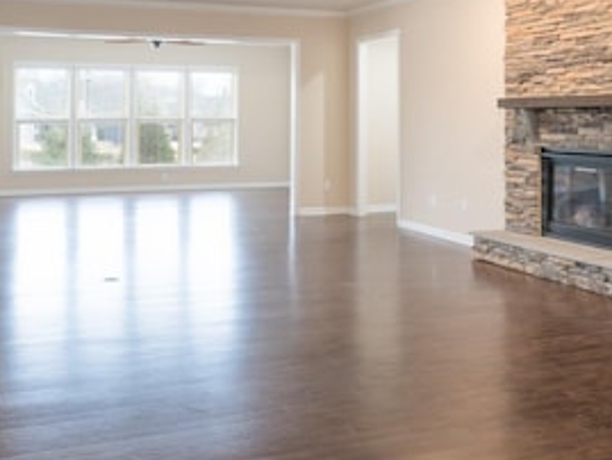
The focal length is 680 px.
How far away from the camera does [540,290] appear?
5558 mm

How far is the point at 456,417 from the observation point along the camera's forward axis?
3198 millimetres

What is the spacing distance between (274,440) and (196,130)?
9859 mm

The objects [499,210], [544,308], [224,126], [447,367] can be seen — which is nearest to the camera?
[447,367]

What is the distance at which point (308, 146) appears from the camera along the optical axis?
9.34 m

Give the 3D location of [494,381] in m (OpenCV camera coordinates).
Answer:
(0.90, 0.72, 3.64)

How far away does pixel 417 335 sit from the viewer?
4305 millimetres

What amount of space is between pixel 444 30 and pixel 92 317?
16.3 ft

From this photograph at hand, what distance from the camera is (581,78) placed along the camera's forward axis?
5.82 meters

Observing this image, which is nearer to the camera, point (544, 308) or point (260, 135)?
point (544, 308)

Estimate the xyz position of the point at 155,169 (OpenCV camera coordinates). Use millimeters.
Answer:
(-2736, -1095, 11884)

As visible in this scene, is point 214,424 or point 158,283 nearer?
point 214,424

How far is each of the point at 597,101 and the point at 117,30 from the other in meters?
5.32

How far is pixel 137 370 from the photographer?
3555 mm

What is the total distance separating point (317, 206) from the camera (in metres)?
9.47

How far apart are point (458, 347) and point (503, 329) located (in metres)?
0.53

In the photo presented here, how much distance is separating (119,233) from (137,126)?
4605 millimetres

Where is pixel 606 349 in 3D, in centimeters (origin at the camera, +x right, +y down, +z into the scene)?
(165, 63, 423)

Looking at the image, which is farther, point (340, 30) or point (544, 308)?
point (340, 30)

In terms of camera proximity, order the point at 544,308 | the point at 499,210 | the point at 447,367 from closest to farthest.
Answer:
the point at 447,367 < the point at 544,308 < the point at 499,210

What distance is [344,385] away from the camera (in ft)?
11.4

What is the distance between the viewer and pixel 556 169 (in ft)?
20.8

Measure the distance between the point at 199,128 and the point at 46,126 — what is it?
274cm
